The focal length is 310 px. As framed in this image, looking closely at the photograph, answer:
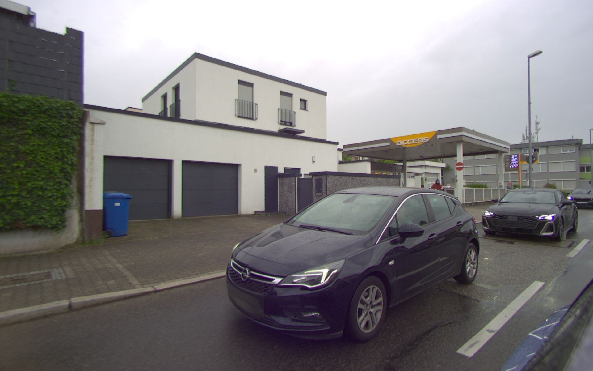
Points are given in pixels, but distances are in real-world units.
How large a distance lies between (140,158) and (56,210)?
4610 millimetres

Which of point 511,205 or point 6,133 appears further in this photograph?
point 511,205

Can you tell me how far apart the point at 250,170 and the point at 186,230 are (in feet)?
17.1

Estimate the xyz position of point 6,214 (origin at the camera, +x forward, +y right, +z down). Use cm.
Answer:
(582, -543, 59)

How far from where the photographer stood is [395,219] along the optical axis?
14.1 ft

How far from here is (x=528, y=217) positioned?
27.7 ft

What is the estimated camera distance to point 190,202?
11.9 m

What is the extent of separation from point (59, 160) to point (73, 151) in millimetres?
360

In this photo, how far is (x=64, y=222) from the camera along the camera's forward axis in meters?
6.48

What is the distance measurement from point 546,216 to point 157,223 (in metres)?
11.3

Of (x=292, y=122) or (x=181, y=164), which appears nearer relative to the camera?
(x=181, y=164)

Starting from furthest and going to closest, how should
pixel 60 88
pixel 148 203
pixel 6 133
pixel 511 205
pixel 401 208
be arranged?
pixel 148 203 > pixel 511 205 > pixel 60 88 > pixel 6 133 > pixel 401 208

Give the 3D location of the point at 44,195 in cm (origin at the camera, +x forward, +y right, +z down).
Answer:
(621, -504, 27)

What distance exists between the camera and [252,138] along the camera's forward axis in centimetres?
1352

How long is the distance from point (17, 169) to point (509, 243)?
36.6ft

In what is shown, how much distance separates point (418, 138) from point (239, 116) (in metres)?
13.5

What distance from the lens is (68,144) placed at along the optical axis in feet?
21.3

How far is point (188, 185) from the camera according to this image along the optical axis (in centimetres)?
1183

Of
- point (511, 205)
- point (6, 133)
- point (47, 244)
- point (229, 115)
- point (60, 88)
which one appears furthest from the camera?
point (229, 115)

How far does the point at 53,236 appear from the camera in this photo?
655 cm

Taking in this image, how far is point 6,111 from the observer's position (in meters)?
5.87

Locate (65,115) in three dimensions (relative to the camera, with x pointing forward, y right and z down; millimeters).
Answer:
(6511, -4833, -1364)
